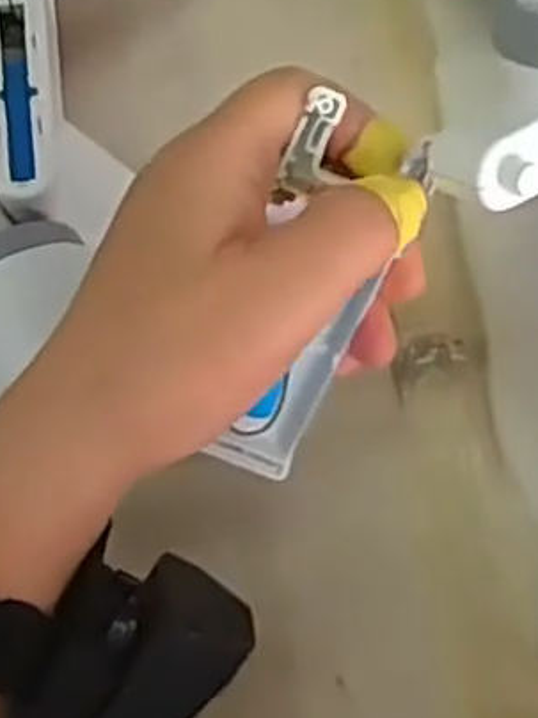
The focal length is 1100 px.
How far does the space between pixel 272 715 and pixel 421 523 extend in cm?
8.2

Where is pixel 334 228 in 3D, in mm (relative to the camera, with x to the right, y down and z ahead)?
(15, -30, 250)

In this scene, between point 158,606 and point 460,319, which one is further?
point 460,319

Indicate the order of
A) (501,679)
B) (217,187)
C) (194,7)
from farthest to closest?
(194,7) → (501,679) → (217,187)

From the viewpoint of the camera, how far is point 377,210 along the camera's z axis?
0.827 ft

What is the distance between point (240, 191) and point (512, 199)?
0.062 m

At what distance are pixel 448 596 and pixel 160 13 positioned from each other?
9.54 inches

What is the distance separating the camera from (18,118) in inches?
14.19

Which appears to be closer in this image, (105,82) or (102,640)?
(102,640)

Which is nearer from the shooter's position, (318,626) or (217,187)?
(217,187)

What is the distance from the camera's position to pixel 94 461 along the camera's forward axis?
0.252 meters

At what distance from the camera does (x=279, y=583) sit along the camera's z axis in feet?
1.261

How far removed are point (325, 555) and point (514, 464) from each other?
0.074m

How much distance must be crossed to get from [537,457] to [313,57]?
0.572 feet

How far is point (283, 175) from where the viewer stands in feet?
0.920

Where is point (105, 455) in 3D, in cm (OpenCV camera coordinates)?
(-3.8, 2.2, 25.1)

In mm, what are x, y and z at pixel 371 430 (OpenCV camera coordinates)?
(36, 25, 398)

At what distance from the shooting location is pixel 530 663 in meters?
0.382

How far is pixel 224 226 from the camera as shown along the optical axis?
9.85 inches

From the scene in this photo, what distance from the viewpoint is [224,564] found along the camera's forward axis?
383mm

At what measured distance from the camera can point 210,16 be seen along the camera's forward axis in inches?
16.77

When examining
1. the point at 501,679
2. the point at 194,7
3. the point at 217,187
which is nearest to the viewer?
the point at 217,187

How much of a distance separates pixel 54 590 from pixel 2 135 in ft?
0.527
